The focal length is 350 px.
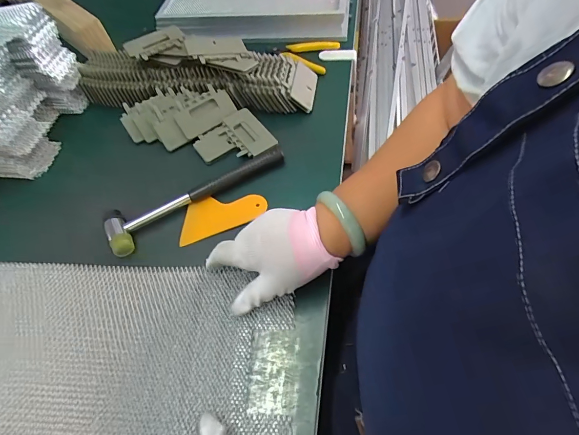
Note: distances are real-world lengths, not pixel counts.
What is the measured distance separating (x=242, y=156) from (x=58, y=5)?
50.9 centimetres

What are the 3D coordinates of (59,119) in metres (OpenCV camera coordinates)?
(-0.376, -0.159, 0.575)

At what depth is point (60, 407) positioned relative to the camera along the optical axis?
31.2 cm

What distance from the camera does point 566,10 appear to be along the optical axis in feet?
0.575

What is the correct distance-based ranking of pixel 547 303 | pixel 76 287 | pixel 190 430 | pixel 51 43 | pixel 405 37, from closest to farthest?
pixel 547 303, pixel 190 430, pixel 76 287, pixel 51 43, pixel 405 37

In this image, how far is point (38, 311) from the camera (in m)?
0.363

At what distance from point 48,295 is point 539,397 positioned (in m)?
0.423

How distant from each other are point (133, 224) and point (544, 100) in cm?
40.2

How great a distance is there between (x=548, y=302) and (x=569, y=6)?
0.148m

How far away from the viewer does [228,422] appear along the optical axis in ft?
1.018

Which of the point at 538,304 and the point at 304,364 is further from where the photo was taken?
the point at 304,364

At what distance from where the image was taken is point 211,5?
80.8 centimetres

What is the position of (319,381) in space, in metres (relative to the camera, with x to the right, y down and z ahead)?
(0.027, 0.150, 0.323)

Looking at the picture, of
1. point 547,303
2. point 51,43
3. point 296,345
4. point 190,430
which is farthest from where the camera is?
point 51,43

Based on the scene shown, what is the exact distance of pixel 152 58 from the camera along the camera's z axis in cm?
51.5

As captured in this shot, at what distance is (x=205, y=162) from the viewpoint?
0.479 meters

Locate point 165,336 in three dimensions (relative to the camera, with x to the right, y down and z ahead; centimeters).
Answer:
(-12.6, 12.0, 35.6)

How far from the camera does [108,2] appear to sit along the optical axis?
95.5 cm

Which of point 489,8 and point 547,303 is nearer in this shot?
point 547,303

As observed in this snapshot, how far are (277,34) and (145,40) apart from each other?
0.218 metres

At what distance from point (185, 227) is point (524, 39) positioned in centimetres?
36.1

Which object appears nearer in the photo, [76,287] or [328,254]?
[328,254]

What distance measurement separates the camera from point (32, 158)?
0.503m
